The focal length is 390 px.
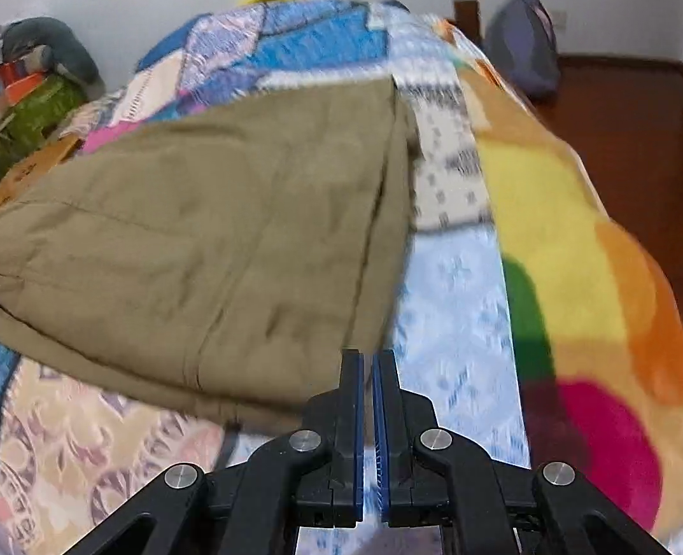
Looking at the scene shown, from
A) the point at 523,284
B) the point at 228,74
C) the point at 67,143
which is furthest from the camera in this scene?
the point at 67,143

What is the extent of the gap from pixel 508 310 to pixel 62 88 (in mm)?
1934

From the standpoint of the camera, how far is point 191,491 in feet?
0.21

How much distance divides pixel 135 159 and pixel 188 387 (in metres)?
0.20

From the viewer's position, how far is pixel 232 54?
0.62 meters

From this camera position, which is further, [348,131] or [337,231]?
[348,131]

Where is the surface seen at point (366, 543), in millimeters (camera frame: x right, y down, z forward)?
(9, 105, 129)

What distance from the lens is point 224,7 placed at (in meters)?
1.26

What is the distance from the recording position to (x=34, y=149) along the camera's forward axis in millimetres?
1222

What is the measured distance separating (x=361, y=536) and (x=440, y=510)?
88 millimetres

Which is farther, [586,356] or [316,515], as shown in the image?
[586,356]

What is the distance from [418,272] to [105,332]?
0.18 m

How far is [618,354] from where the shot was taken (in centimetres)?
17.5

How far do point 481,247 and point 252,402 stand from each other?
0.16m

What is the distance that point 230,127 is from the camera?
1.013 feet

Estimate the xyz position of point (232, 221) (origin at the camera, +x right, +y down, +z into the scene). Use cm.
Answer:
(-6.8, -3.4, 23.9)

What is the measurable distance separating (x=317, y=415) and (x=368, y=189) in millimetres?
187

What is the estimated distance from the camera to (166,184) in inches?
10.32

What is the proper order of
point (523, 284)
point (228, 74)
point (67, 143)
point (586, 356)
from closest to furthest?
point (586, 356) < point (523, 284) < point (228, 74) < point (67, 143)

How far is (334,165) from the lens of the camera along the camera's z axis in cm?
27.2

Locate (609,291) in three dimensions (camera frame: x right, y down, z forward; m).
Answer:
(0.159, 0.009, 0.196)

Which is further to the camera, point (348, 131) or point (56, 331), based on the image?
point (348, 131)

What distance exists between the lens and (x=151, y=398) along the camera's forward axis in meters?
0.18
